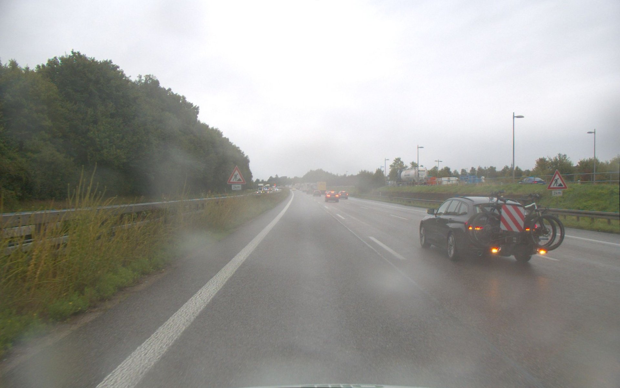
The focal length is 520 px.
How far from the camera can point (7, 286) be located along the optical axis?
5313 millimetres

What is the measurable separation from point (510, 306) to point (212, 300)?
4146mm

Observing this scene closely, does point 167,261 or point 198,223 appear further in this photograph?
point 198,223

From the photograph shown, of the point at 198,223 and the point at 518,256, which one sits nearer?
the point at 518,256

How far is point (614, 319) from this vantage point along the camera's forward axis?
254 inches

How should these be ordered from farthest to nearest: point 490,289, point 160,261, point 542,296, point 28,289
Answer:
point 160,261, point 490,289, point 542,296, point 28,289

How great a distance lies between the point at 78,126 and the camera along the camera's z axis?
6450 centimetres

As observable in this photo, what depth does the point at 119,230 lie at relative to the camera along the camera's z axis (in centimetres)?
916

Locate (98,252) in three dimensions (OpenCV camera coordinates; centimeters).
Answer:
(-313, 84, 751)

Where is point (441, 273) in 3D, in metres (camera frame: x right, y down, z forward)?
(2.40, 1.49, 9.92)

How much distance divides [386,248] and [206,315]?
8691 millimetres

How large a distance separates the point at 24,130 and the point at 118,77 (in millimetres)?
21304

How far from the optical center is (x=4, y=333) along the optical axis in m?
5.21

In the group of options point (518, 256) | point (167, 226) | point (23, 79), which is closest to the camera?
point (518, 256)

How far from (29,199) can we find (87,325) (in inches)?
2063

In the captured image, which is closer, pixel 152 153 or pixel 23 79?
pixel 23 79

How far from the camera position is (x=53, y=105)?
57.9 m

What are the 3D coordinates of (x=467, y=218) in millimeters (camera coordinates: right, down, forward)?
(2980, 515, 10200)

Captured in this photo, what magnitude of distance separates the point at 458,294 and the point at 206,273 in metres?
4.54

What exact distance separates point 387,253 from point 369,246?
5.67ft

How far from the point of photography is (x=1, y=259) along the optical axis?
5512 millimetres

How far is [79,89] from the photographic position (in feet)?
227

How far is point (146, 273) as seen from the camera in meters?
9.63
